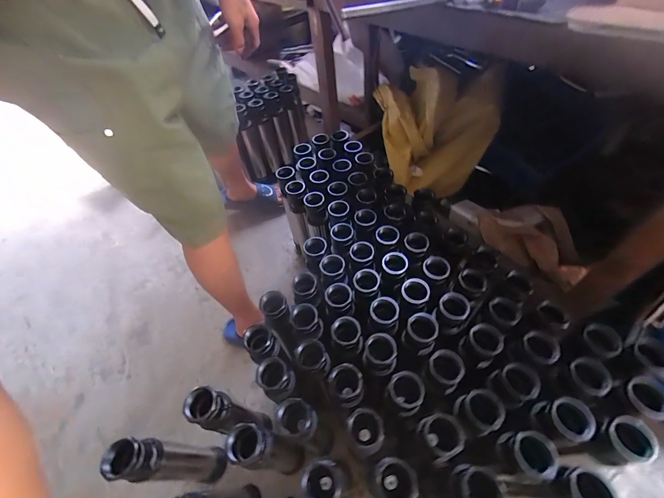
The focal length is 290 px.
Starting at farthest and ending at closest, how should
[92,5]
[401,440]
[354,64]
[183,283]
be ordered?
[354,64]
[183,283]
[401,440]
[92,5]

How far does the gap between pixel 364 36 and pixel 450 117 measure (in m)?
0.440

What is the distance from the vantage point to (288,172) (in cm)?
86.1

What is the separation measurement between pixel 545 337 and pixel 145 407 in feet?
3.349

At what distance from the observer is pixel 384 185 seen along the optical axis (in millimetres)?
795

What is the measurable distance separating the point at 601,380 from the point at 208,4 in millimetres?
969

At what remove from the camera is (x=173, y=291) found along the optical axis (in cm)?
108.8

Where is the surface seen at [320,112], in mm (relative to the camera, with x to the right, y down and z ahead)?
(-65, -768, 1656)

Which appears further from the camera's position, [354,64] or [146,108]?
[354,64]

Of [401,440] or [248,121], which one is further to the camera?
[248,121]

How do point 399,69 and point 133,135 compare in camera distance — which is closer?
point 133,135

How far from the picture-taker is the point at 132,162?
427 millimetres

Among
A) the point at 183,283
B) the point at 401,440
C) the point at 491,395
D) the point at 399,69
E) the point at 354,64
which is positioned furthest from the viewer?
the point at 399,69

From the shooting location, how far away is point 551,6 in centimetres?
48.8

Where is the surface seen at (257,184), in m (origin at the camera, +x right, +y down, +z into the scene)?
(-0.304, -0.262, 1.198)

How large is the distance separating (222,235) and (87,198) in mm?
1233

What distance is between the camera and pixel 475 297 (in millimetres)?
599

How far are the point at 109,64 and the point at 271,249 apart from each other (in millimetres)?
796

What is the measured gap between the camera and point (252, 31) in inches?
22.85

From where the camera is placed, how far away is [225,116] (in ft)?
2.227

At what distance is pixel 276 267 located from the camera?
3.608 ft

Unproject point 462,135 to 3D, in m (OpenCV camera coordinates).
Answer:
(0.441, -0.386, 0.995)

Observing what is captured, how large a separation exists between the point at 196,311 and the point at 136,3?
2.786 feet
